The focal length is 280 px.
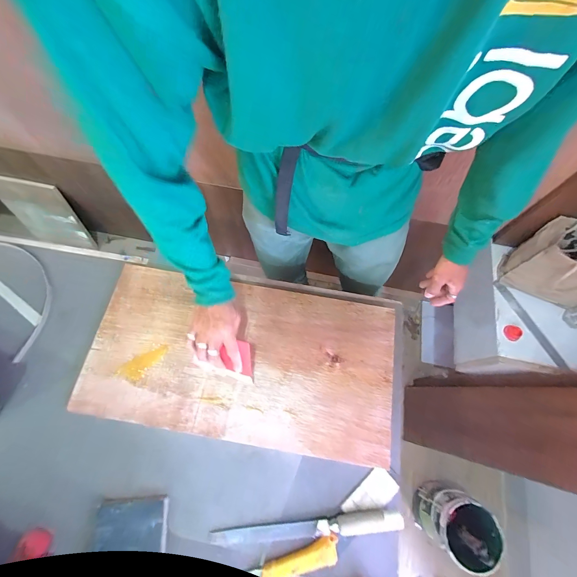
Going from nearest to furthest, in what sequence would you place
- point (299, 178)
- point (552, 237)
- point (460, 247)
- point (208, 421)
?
point (299, 178) → point (460, 247) → point (208, 421) → point (552, 237)

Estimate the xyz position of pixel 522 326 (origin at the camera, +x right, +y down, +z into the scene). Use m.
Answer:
(0.675, 0.109, 0.815)

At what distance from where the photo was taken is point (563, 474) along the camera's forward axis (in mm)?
683

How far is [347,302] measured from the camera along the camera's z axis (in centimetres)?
62.3

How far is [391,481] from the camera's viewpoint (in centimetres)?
51.5

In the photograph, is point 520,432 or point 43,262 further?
point 520,432

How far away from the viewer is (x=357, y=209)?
45.8cm

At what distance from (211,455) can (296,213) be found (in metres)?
0.482

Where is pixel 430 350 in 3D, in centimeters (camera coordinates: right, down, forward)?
(64.4, 28.3, 128.4)

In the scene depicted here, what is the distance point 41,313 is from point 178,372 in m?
0.333

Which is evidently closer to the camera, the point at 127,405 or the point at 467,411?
the point at 127,405

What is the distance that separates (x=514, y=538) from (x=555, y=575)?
0.523 feet

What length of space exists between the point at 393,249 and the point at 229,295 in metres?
0.347

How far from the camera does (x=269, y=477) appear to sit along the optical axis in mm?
521

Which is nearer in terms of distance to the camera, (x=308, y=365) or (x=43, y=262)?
(x=308, y=365)

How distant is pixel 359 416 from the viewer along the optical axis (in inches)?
21.57

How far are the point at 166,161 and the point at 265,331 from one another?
367 mm

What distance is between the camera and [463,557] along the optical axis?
90.1cm

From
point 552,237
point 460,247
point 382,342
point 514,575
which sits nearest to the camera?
point 460,247

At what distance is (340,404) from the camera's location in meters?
0.548

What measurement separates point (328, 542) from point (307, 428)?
0.574 feet

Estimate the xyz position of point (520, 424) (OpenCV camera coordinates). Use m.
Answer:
(0.692, 0.406, 0.843)

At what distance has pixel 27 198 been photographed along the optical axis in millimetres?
1151
